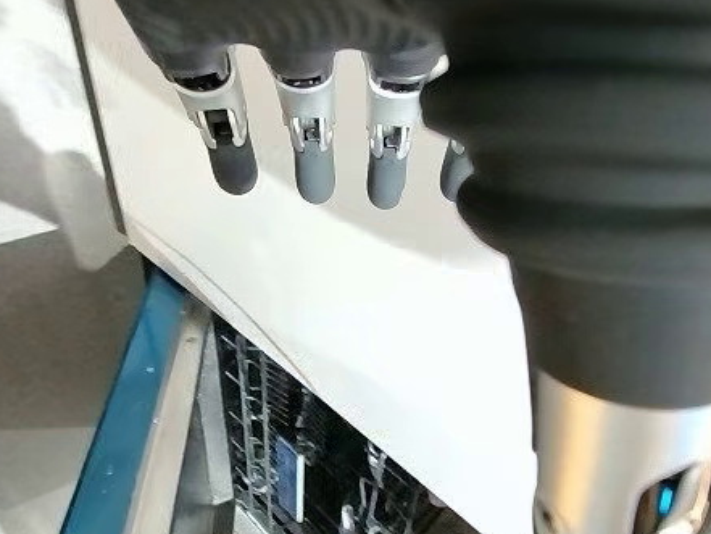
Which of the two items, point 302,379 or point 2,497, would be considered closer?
point 302,379

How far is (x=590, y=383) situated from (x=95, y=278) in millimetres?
806

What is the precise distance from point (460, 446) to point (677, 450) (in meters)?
0.336

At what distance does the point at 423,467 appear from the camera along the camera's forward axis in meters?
0.421

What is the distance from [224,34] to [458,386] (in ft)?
1.010

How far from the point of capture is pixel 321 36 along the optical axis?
0.086 metres

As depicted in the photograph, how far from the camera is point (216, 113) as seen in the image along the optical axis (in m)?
0.147

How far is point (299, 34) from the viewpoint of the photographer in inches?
3.43

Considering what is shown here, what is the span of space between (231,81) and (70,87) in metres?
0.594

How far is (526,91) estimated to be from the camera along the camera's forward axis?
0.053m

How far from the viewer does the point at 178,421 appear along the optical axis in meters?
0.465

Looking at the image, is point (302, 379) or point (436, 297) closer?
point (436, 297)

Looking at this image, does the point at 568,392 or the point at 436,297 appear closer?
the point at 568,392

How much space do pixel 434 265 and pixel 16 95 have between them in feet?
1.774

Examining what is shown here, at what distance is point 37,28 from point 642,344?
69.4 cm

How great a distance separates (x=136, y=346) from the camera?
52.8cm

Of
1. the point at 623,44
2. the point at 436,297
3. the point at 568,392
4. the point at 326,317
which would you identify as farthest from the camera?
the point at 326,317

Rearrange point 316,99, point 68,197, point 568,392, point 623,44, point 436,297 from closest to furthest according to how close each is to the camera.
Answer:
1. point 623,44
2. point 568,392
3. point 316,99
4. point 436,297
5. point 68,197

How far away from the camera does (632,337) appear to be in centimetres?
5.9

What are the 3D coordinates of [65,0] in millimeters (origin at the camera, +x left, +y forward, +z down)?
(312, 562, -284)

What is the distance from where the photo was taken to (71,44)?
1.956ft

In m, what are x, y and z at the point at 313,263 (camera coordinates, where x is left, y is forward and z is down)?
(0.036, 0.419, -0.002)

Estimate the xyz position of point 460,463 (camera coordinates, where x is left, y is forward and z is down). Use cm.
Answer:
(-8.1, 38.6, 15.5)
